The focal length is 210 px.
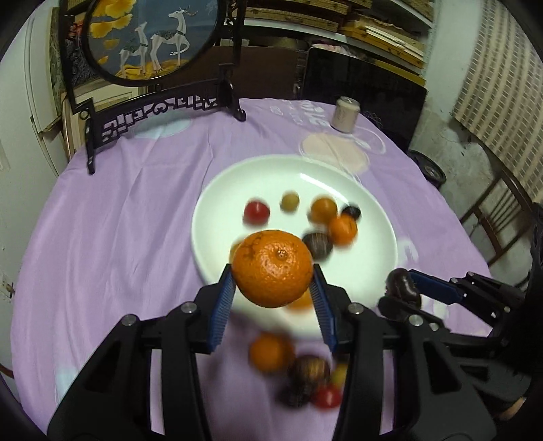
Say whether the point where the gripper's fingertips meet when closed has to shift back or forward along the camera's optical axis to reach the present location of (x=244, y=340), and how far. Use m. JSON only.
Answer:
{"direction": "forward", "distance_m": 0.045}

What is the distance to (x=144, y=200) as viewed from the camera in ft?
0.878

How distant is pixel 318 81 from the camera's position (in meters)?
0.971

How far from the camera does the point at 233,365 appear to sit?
0.157m

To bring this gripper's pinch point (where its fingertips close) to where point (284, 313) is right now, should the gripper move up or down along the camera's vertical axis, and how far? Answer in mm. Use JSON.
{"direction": "down", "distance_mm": 64}

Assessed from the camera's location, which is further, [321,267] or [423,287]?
[321,267]

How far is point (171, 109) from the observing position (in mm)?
407

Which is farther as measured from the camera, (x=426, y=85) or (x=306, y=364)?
(x=426, y=85)

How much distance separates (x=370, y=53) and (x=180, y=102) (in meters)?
1.317

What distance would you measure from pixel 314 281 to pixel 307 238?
0.130m

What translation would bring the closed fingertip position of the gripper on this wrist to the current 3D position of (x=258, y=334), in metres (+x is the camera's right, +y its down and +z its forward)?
(-0.013, 0.083, 0.052)

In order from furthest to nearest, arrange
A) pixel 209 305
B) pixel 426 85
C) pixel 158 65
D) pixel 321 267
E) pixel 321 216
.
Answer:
pixel 426 85 → pixel 158 65 → pixel 321 216 → pixel 321 267 → pixel 209 305

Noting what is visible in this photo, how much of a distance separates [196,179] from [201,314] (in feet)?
0.876

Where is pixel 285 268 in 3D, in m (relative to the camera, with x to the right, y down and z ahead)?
(0.007, 0.027, 0.101)

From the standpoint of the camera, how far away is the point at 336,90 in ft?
3.328

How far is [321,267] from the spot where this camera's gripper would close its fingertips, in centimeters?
12.5

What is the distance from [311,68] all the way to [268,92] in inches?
11.22

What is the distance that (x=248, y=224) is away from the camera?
0.261 m

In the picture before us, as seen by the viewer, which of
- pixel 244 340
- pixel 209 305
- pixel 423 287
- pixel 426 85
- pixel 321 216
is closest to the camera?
pixel 209 305

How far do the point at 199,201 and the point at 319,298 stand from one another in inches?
7.37

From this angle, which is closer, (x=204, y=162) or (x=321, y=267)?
(x=321, y=267)

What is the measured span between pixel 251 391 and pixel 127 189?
1.063 feet

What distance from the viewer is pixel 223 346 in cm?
16.8

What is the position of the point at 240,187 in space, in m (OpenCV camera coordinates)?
(-0.043, -0.040, 0.290)

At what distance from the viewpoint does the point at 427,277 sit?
13.3cm

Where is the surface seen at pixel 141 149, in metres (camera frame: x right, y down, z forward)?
(-0.269, -0.136, 0.356)

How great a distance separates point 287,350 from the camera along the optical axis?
5.85 inches
